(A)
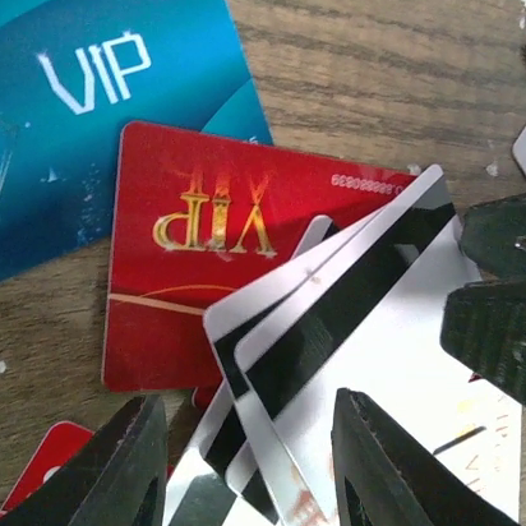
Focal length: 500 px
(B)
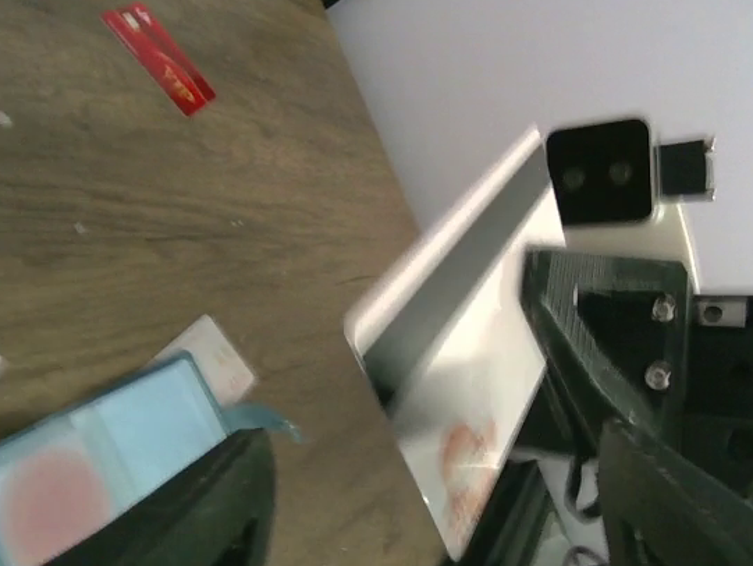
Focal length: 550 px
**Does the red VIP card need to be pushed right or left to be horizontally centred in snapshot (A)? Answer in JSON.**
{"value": "right"}

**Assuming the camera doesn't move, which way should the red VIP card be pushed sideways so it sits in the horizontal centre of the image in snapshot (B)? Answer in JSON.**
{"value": "right"}

